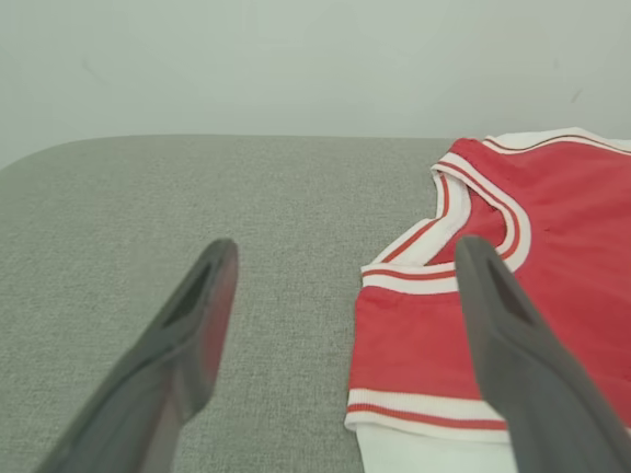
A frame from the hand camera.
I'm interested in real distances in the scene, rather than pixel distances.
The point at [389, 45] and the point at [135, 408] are 24 in apart.
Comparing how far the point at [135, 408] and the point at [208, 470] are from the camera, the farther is the point at [208, 470].
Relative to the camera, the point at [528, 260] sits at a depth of 12 in.
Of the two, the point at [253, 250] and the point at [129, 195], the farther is the point at [129, 195].
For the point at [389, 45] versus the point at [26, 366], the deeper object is the point at [389, 45].
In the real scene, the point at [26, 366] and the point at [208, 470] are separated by 4 in, point to point.
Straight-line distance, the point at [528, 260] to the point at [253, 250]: 6 in.
